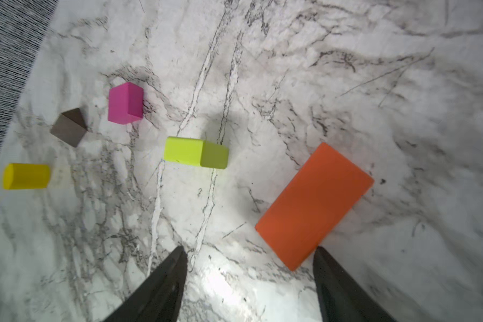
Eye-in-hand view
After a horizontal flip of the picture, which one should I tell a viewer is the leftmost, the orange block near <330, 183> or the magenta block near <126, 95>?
The orange block.
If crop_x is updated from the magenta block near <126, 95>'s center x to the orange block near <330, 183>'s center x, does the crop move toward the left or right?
Right.
